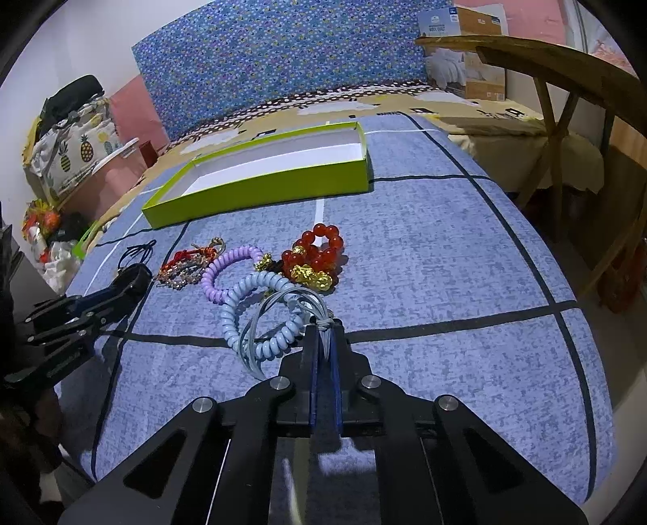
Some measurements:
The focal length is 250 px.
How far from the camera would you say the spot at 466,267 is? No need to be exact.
14cm.
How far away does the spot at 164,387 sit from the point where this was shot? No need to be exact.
12cm.
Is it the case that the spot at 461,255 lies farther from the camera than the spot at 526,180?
No.
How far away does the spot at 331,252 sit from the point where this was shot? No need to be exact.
16cm.
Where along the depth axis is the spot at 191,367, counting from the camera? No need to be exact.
13cm.
